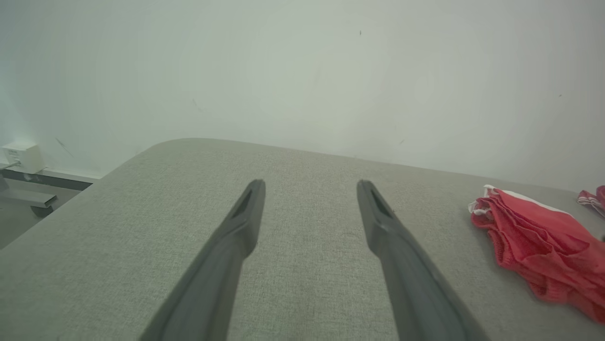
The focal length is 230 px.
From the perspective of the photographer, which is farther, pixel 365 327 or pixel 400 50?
pixel 400 50

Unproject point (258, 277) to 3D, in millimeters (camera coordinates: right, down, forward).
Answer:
(-44, 94, 221)

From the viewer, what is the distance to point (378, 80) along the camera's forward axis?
22.81 inches

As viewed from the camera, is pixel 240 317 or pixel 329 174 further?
pixel 329 174

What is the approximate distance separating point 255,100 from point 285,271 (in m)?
0.506

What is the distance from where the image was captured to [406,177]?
425 mm

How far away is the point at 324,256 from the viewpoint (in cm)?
24.8

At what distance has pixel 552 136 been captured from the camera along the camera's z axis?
2.052ft

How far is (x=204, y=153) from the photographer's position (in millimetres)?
427

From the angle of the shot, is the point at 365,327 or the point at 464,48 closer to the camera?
the point at 365,327

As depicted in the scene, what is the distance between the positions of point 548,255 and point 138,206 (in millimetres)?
462

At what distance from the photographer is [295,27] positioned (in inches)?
20.91

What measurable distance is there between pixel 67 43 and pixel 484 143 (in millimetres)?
1176

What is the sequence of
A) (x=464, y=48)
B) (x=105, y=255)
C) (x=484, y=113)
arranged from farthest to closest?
(x=484, y=113), (x=464, y=48), (x=105, y=255)

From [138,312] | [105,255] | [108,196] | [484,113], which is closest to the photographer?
[138,312]

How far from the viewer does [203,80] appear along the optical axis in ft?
1.954

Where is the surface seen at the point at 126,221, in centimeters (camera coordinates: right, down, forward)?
(-20.7, 4.8, 26.1)

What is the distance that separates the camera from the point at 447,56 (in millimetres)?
544

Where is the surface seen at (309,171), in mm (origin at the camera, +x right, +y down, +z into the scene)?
(11, -16, 396)

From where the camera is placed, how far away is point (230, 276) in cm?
7.0

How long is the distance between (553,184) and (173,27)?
3.935 ft

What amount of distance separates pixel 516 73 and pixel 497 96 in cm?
6.5

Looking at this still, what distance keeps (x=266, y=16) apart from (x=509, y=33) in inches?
22.71
